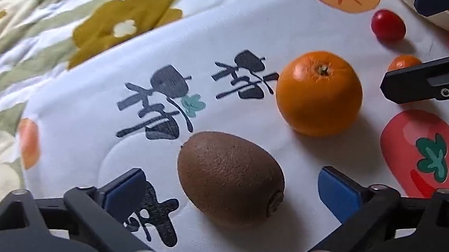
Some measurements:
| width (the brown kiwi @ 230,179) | 6.4 cm. |
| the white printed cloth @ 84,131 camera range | 21.3 cm. |
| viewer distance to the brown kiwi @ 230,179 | 14.8 cm. |
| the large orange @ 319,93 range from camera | 17.6 cm. |
